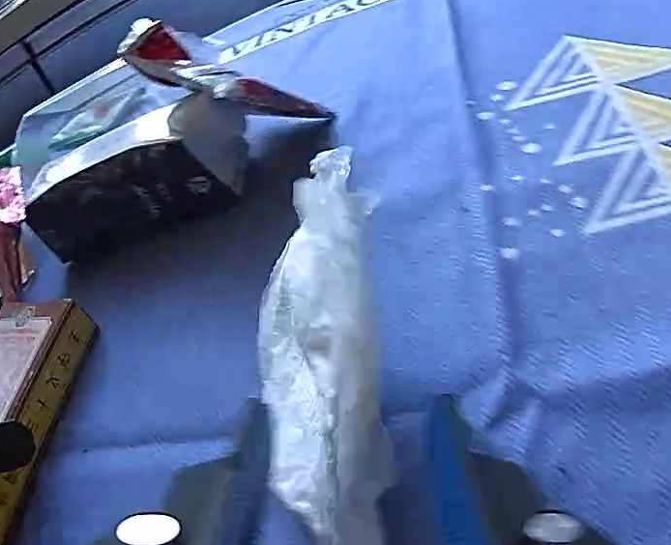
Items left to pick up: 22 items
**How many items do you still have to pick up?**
You told me there are 22 items left to pick up.

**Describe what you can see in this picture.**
A crumpled whitish plastic bag or wrapper lies between two blue-edged gripper fingers on a blue patterned cloth, with a dark open package and a yellow-edged box to the left.

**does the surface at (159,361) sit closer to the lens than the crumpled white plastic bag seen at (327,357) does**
no

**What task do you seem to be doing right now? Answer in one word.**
Grasping

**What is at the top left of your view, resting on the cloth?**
A dark package with clear plastic

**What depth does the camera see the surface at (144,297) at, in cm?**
In this image, the depth of the surface at (144,297) is roughly 27.2 cm.

